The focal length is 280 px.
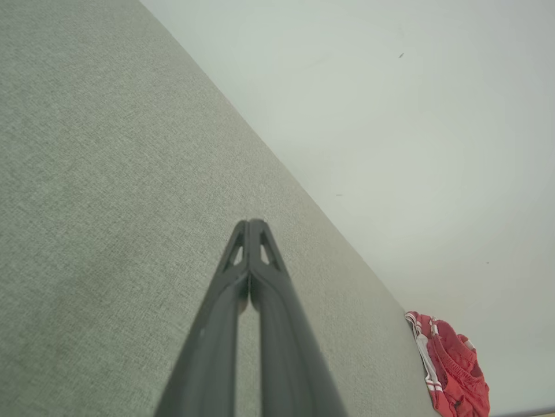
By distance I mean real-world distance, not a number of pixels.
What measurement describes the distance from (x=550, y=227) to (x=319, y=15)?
28.48 inches

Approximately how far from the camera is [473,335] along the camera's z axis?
2.992 feet

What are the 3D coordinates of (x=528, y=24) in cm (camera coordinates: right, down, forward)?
(43.9, -32.2, 51.9)

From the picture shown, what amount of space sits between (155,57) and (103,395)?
1.315ft

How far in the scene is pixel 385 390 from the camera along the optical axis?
391 mm

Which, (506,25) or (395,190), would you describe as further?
(395,190)

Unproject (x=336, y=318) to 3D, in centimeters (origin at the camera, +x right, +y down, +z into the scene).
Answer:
(8.0, 14.9, 38.0)

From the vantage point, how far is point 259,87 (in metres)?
0.589

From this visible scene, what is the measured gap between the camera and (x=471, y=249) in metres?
0.760

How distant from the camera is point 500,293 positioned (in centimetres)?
82.6

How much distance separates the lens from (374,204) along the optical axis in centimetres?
71.0

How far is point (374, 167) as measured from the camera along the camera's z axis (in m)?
0.665

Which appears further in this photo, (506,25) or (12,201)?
(506,25)

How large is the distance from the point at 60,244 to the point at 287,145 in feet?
1.775

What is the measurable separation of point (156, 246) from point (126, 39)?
299 mm

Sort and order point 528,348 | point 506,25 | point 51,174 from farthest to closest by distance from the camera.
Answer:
point 528,348 > point 506,25 > point 51,174

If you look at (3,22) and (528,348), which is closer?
(3,22)

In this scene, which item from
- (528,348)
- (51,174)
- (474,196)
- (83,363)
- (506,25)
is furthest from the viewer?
(528,348)

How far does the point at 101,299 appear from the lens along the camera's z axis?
0.520 feet

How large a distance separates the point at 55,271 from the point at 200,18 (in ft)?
1.827

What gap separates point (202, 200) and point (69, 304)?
157mm

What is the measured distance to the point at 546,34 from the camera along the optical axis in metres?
0.524

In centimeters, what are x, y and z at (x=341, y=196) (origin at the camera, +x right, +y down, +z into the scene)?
(15.5, -2.9, 70.4)
